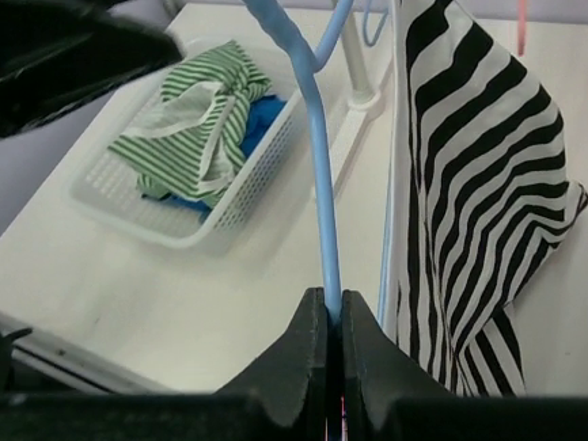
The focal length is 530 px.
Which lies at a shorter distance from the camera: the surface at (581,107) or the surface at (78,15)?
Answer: the surface at (78,15)
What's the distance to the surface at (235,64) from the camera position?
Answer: about 77.9 cm
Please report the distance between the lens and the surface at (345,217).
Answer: about 70.8 cm
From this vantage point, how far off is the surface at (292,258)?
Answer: about 70.2 cm
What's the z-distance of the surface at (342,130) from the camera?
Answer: about 77.3 cm
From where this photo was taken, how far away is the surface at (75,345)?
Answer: about 74.0 cm
